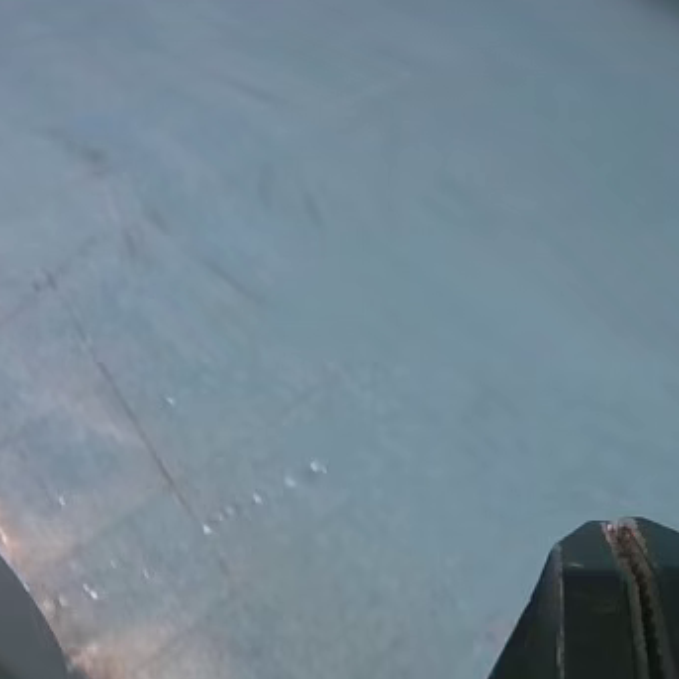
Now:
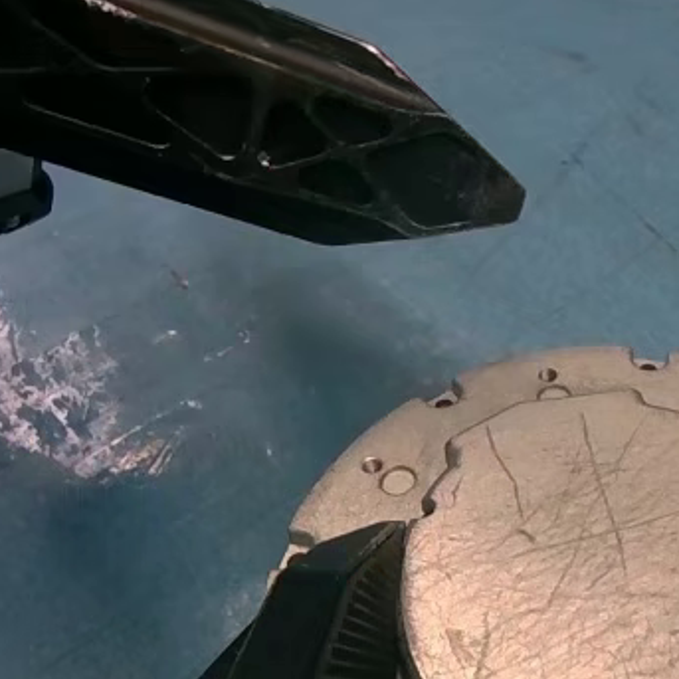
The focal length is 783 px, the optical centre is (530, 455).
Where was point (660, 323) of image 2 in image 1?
[73, 475]
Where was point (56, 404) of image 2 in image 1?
out of view
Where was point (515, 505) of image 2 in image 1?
out of view
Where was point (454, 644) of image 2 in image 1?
out of view
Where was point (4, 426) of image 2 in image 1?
out of view
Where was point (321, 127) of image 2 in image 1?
out of view
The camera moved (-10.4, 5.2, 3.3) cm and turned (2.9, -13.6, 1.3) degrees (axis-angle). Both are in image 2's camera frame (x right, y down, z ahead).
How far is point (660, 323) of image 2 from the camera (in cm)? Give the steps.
In image 1: (73, 475)
Lens distortion: too large to triangulate
Estimated depth ≈ 19.8 cm
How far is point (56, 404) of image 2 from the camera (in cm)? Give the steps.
In image 1: out of view, so can't triangulate
Estimated depth ≈ 17.4 cm
